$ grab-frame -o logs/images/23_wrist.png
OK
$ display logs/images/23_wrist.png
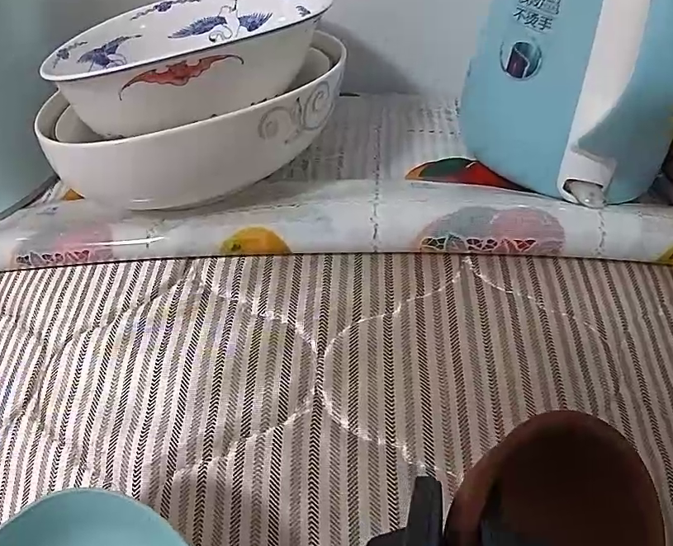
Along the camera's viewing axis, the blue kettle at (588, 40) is 0.223 m out.
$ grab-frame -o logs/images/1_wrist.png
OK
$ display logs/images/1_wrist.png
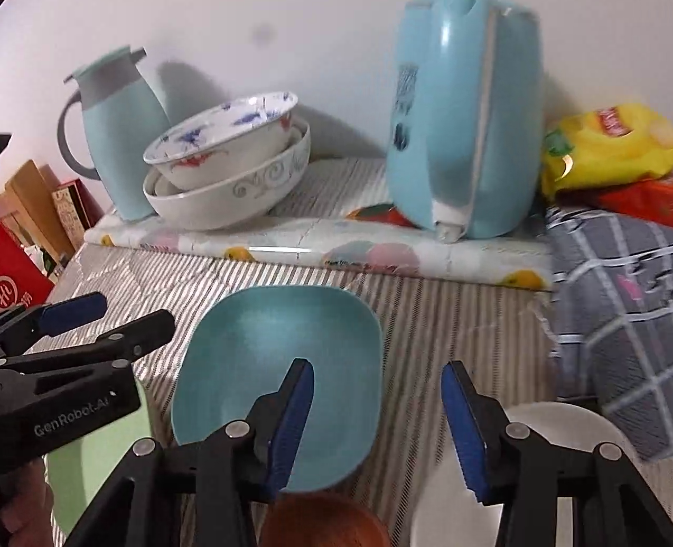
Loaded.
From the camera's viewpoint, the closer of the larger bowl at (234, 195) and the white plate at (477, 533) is the white plate.
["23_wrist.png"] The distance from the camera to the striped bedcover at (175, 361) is 0.236 m.
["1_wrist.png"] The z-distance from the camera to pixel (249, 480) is 0.064 m.
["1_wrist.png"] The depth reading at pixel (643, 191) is 0.193 m.
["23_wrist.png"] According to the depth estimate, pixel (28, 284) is 0.281 m from the camera.
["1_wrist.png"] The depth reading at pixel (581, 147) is 0.223 m.
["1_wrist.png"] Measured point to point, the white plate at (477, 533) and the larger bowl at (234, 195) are 0.306 m apart.
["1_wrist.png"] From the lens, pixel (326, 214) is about 0.333 m away.
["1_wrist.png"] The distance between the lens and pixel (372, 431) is 0.163 m.
